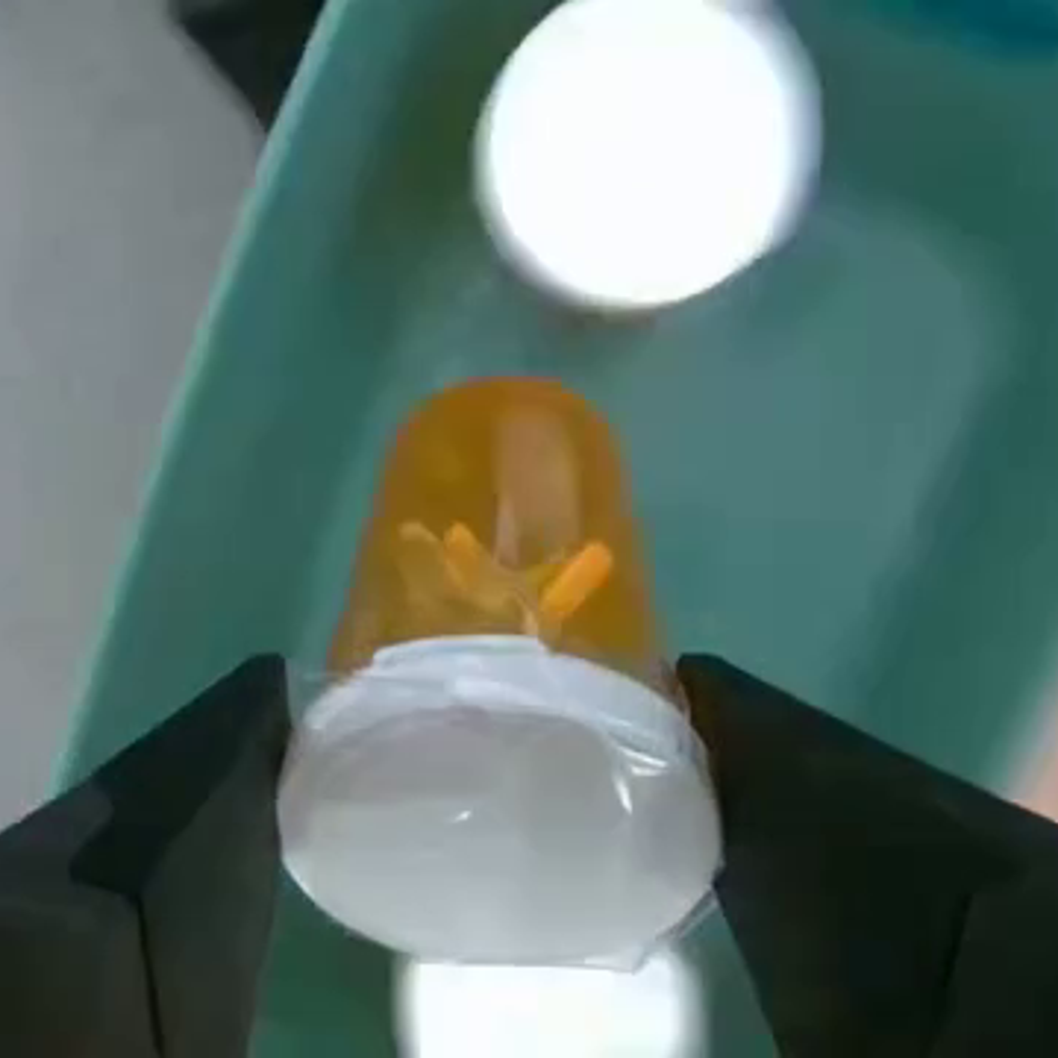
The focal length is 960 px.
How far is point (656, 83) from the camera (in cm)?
12.9
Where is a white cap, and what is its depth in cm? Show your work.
Position in the image: (498, 806)
Endpoints: (280, 800), (712, 800)
Span in pixels = 712 − 280 = 432 px
Actual span ≈ 4.0 cm
Depth = focal length × actual span / span in pixels = 960 × 4.0 / 432 = 8.9 cm
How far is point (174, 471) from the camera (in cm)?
13.1
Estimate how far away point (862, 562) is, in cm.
19.8
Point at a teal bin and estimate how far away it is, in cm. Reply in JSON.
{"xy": [909, 412], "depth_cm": 19.3}
